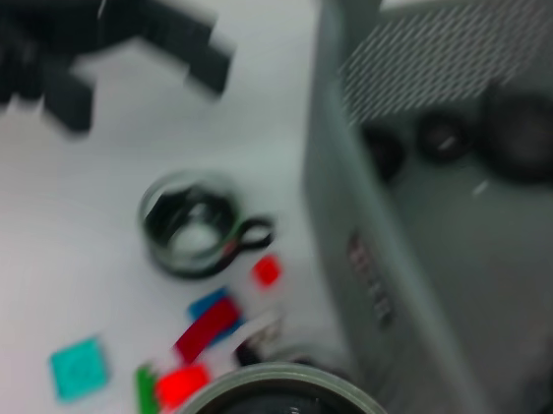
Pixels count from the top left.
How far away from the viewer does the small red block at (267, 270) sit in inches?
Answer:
The camera is 17.2 in from the small red block at (267, 270).
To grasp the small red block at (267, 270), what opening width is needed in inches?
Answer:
Probably around 0.9 in.
